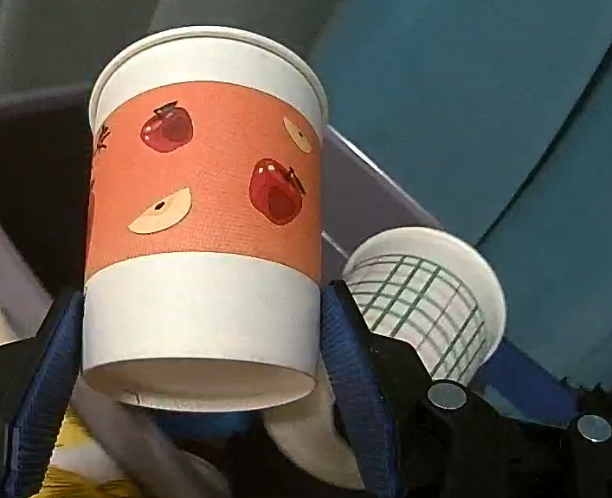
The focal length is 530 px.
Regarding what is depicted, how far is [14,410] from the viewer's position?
7.2cm

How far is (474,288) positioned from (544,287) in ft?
0.409

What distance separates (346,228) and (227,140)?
0.236 metres

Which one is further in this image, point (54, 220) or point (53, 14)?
point (53, 14)

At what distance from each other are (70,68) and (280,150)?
0.320 m

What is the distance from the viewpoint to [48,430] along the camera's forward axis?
83 millimetres

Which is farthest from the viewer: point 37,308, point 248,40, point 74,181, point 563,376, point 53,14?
point 53,14

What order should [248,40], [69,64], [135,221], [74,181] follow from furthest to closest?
[69,64], [74,181], [248,40], [135,221]

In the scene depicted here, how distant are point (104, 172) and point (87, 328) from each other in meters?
0.035

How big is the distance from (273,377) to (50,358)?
4.4cm

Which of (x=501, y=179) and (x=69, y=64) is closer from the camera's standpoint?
(x=501, y=179)

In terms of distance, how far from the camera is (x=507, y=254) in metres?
0.303

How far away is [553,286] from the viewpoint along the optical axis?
0.271 meters

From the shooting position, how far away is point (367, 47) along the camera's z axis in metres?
0.316

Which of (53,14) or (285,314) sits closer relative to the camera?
(285,314)

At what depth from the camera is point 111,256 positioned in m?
0.100

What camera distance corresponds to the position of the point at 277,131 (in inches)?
4.61

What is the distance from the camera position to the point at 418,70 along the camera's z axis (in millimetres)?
295

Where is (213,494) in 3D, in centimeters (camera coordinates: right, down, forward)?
(-2.3, 6.9, 13.5)

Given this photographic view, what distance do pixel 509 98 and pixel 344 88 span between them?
112 mm

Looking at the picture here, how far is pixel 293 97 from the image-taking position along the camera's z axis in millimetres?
126

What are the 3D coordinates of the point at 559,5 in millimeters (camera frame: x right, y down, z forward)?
(142, -120, 237)

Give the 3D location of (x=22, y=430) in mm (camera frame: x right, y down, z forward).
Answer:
(-42, 30, 70)
